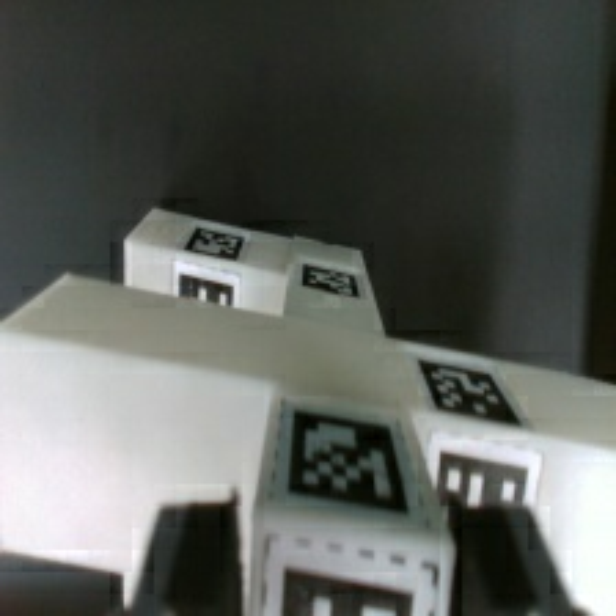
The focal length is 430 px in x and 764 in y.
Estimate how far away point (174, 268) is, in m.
0.165
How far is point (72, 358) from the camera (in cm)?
9.4
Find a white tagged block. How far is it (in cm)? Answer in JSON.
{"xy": [345, 510], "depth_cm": 7.1}
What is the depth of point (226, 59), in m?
0.181
